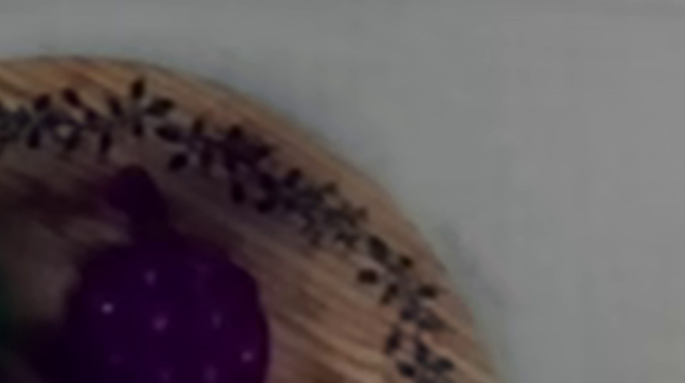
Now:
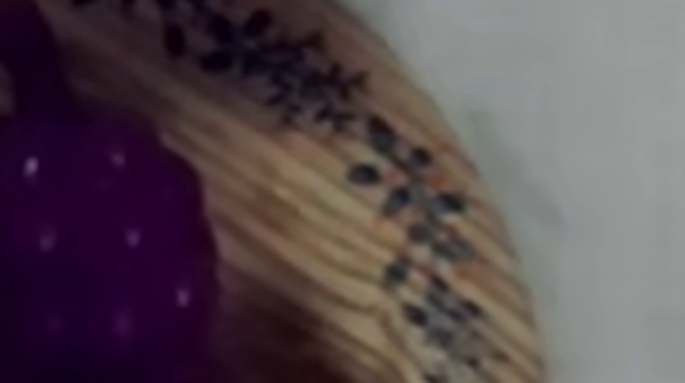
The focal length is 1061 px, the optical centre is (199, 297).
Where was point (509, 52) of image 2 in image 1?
[470, 185]
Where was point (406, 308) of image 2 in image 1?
[400, 365]
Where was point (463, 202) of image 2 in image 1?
[436, 291]
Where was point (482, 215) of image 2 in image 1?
[449, 299]
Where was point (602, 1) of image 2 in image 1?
[537, 142]
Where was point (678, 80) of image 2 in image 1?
[597, 193]
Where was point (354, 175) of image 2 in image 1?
[361, 277]
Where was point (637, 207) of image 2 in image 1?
[570, 288]
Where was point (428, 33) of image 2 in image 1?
[411, 176]
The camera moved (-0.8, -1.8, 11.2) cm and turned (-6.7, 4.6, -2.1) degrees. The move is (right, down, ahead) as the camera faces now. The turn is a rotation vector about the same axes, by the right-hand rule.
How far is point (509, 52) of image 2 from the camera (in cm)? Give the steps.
Same point in image 1: (470, 185)
Lens distortion: too large to triangulate
Estimated depth ≈ 24.3 cm
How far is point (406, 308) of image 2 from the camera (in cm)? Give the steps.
Same point in image 1: (400, 365)
Lens distortion: small
Corrected for the turn = (400, 365) rotated by (6.7, -4.6, 2.1) degrees = (312, 246)
Disparity in x = 312 − 406 = -94 px
Pixels from centre = 312 − 199 = 113 px
Depth = (focal length × move right − pixels from centre × move ahead) / disparity = (1061 × (-0.8) − 113 × 11.2) / (-94) = (-848.8 − 1265.6) / (-94) = -2114.4 / (-94) = 22.5 cm
